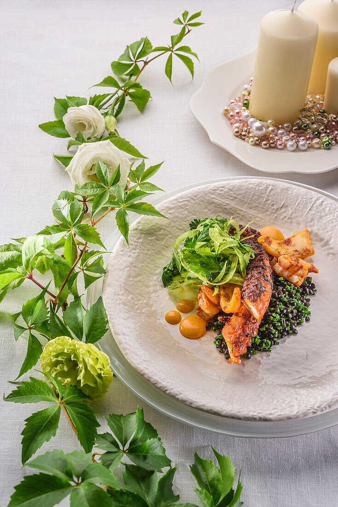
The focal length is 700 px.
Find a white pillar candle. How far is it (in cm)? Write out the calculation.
Location: (282, 65)
Endpoints: (272, 118), (293, 11)
Apparent span = sqrt((293 - 272)^2 + (118 - 11)^2) = 109 px
Actual span: about 13.3 cm
Depth = focal length * actual span / apparent span = 700 * 13.3 / 109 = 85.4 cm
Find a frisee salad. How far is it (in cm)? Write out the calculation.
Location: (208, 256)
Endpoints: (162, 277), (246, 238)
Apparent span = sqrt((246 - 162)^2 + (277 - 238)^2) = 93 px
Actual span: about 9.5 cm
Depth = focal length * actual span / apparent span = 700 * 9.5 / 93 = 71.5 cm
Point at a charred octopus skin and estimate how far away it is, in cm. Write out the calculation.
Location: (250, 299)
Endpoints: (236, 362), (259, 233)
Apparent span = sqrt((259 - 236)^2 + (362 - 233)^2) = 131 px
Actual span: about 12.7 cm
Depth = focal length * actual span / apparent span = 700 * 12.7 / 131 = 67.9 cm
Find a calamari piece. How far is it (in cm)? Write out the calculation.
Location: (289, 245)
Endpoints: (259, 242), (312, 245)
Apparent span = sqrt((312 - 259)^2 + (245 - 242)^2) = 53 px
Actual span: about 5.6 cm
Depth = focal length * actual span / apparent span = 700 * 5.6 / 53 = 74.0 cm
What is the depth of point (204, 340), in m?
0.69
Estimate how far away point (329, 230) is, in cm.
76.1
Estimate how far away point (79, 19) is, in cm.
109.8
